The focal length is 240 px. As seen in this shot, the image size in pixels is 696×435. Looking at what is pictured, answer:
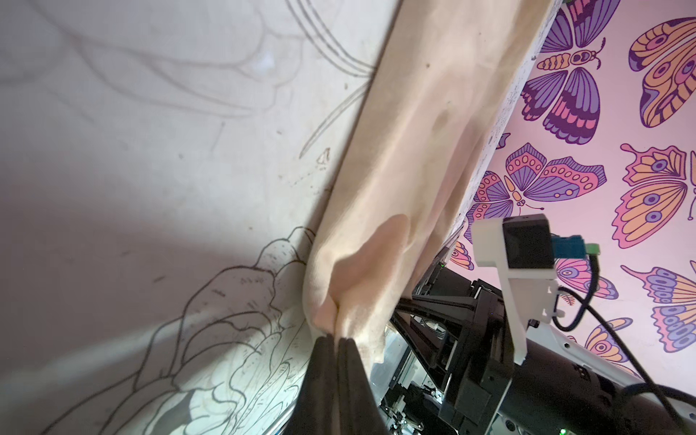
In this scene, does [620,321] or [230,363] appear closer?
[230,363]

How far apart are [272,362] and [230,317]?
5.0 cm

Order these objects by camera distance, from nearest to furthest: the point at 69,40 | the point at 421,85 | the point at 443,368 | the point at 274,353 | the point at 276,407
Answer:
1. the point at 69,40
2. the point at 421,85
3. the point at 274,353
4. the point at 276,407
5. the point at 443,368

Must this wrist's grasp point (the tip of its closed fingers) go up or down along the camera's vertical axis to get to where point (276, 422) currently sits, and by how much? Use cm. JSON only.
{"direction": "down", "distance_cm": 7.3}

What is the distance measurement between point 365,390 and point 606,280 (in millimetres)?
744

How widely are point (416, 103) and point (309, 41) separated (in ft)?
0.138

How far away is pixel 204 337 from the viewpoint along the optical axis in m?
0.078

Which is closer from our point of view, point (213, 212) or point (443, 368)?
point (213, 212)

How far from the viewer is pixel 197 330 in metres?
0.075

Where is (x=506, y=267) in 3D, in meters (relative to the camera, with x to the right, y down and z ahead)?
(0.122, 0.037, 0.176)

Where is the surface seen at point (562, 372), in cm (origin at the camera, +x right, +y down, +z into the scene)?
(17.2, 11.4, 18.6)

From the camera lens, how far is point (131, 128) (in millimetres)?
43

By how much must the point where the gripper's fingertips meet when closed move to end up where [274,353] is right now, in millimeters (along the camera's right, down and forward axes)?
(-30, 13, 22)

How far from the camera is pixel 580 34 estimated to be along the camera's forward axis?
19.62 inches

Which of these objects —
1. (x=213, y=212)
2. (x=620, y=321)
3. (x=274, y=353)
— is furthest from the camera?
(x=620, y=321)

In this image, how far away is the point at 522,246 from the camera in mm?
176

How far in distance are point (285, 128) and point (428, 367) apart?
0.231 metres

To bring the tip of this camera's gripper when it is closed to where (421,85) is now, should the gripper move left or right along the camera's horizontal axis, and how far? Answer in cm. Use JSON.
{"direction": "right", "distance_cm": 2.9}

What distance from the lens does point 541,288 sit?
6.79 inches

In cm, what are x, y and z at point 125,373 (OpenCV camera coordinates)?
(-5.4, 3.8, 6.2)

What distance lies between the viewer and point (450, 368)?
0.639ft

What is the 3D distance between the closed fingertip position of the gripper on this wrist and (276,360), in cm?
4.4

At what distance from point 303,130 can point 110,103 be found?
0.137 feet

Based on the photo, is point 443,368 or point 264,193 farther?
point 443,368

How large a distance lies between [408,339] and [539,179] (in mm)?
568

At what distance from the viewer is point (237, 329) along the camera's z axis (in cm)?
8.9

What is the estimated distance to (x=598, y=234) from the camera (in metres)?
0.527
